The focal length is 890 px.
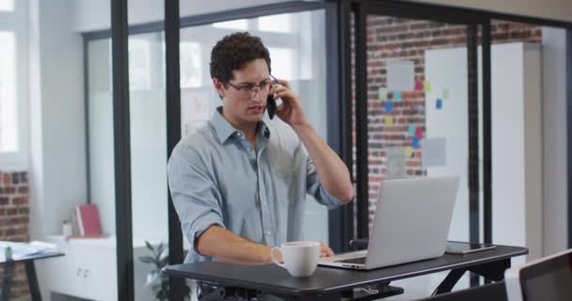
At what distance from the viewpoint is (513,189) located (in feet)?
20.6

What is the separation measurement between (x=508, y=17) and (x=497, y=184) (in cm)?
124

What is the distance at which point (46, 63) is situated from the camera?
3.48 metres

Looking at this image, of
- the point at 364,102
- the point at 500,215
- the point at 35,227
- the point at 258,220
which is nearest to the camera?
the point at 258,220

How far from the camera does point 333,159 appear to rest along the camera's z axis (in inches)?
110

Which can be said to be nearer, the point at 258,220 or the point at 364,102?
the point at 258,220

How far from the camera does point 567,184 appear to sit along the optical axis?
6473 millimetres

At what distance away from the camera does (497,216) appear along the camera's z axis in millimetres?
6293

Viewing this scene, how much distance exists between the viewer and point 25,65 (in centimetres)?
342

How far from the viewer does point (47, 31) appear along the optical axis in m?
3.47

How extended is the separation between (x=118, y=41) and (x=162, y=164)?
56cm

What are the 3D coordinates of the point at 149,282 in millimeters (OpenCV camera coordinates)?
(-589, 569, 3832)

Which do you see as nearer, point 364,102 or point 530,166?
point 364,102

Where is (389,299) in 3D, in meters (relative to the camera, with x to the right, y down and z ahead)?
(0.29, 0.42, 2.52)

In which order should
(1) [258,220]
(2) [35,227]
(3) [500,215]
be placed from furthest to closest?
(3) [500,215]
(2) [35,227]
(1) [258,220]

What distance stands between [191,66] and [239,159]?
1.25 meters

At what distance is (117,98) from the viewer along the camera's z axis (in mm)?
3670

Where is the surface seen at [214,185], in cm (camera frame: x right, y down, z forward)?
(-21, 11, 268)

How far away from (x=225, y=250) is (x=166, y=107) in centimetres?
148

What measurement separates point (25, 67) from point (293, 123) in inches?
48.6

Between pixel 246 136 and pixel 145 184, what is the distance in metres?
1.10

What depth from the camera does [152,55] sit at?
381cm
